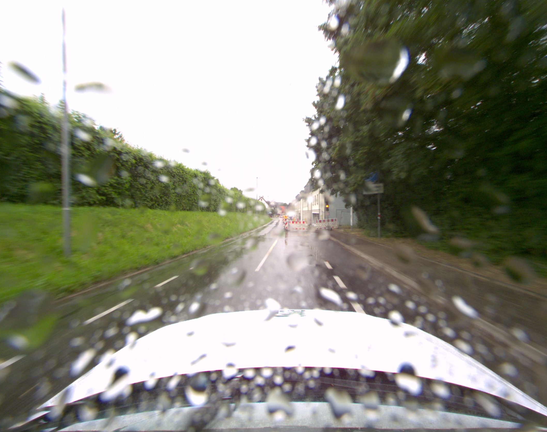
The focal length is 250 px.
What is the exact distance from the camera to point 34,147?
30.1 feet

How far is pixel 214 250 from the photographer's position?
15003 millimetres

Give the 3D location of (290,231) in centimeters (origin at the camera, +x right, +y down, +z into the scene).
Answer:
(182, 162, 2672)

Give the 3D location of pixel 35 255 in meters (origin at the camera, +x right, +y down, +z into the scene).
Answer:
(-5.32, 0.88, 5.77)

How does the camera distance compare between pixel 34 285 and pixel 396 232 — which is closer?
pixel 34 285

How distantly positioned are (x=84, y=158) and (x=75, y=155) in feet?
1.14

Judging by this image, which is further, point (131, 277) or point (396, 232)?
point (396, 232)

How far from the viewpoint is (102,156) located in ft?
38.4

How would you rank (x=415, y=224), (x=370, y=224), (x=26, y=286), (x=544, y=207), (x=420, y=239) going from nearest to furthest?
(x=26, y=286)
(x=544, y=207)
(x=420, y=239)
(x=415, y=224)
(x=370, y=224)

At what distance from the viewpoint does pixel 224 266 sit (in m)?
7.92

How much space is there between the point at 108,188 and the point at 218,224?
31.3 ft

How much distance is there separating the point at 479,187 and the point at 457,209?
1.46m

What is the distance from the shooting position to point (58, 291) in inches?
200

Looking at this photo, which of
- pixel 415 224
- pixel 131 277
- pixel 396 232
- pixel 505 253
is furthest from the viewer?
pixel 396 232

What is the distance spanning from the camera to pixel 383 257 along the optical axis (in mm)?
7897

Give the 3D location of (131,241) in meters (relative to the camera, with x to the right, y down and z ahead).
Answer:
(-5.04, 0.89, 9.08)

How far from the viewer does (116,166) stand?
12.9 metres

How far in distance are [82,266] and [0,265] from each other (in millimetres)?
1390

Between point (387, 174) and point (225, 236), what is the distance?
11.1m

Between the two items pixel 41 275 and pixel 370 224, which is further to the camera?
pixel 370 224

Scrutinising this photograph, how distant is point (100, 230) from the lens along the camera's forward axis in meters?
8.36

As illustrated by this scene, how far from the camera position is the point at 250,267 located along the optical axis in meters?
7.53

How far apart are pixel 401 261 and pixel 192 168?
21141 millimetres
